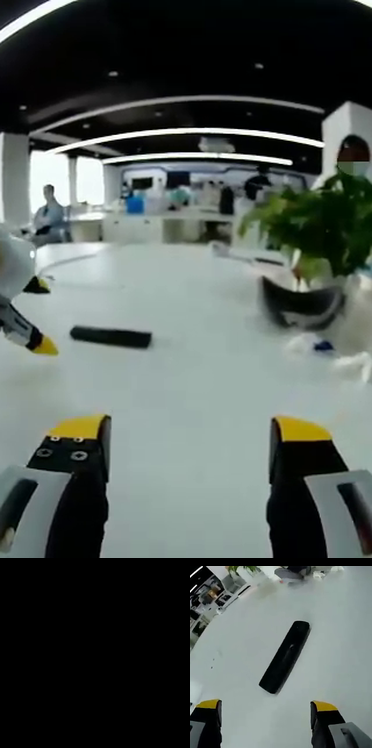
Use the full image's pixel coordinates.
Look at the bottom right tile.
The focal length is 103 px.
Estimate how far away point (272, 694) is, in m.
0.171
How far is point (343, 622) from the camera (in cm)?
15.7
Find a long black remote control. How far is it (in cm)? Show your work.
Pixel: (285, 656)
Opposite edges: (277, 651), (296, 661)
Size in the image = sqrt((296 - 277)^2 + (661 - 651)^2) = 21 px
True size ≈ 4.1 cm
Depth = focal length * true size / size in the image = 103 * 4.1 / 21 = 20.1 cm
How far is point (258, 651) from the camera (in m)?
0.244
